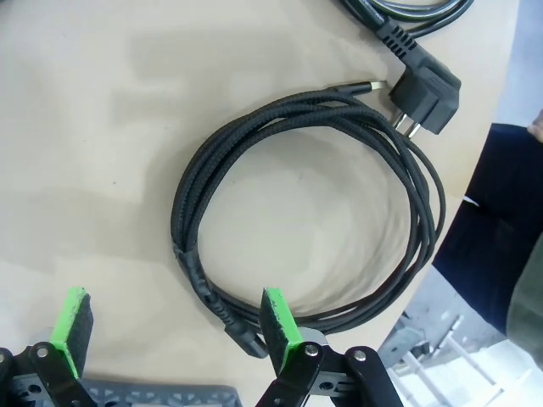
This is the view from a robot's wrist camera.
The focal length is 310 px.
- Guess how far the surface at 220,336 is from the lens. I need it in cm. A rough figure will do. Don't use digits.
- twenty centimetres
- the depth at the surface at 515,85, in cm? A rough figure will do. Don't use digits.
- one hundred twenty-six centimetres
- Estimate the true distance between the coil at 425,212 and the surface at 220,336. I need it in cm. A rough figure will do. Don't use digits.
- sixteen centimetres
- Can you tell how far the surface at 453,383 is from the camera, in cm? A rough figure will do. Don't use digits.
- one hundred eighty-five centimetres
